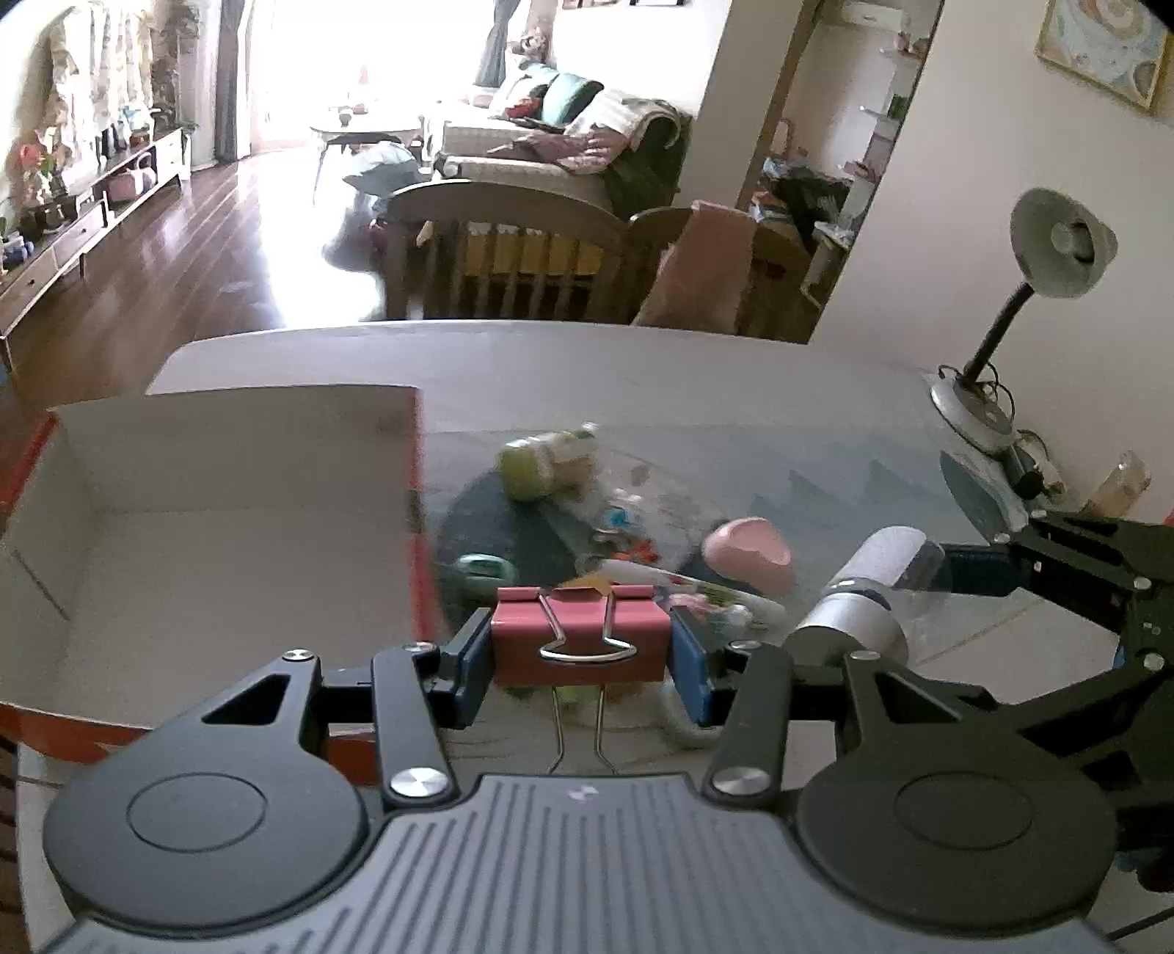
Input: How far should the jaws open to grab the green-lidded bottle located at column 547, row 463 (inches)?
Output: 1.9 in
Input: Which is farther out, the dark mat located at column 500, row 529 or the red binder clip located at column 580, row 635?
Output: The dark mat is farther.
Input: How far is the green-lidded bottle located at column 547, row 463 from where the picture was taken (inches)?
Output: Looks like 15.7 in.
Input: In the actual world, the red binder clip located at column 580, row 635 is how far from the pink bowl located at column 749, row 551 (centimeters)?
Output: Best guess: 28.5 cm.
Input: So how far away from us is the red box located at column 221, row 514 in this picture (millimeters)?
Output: It's about 346 mm away.
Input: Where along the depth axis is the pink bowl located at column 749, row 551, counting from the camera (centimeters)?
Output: Approximately 40.3 cm.
